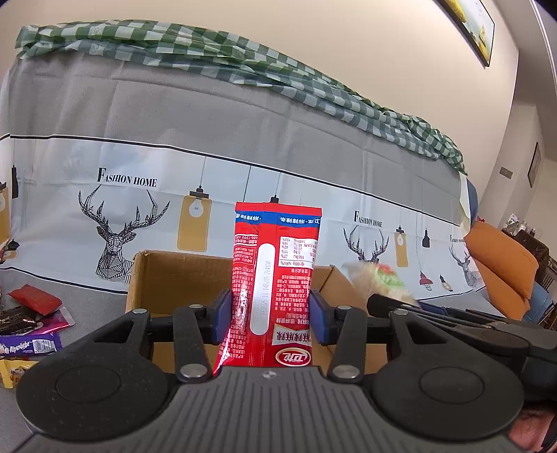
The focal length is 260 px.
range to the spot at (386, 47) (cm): 70.1
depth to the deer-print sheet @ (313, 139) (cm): 58.7
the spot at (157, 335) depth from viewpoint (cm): 8.7
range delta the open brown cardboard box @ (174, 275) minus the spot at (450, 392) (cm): 24.8
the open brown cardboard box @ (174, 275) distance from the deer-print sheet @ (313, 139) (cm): 45.6
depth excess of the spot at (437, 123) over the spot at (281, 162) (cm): 38.3
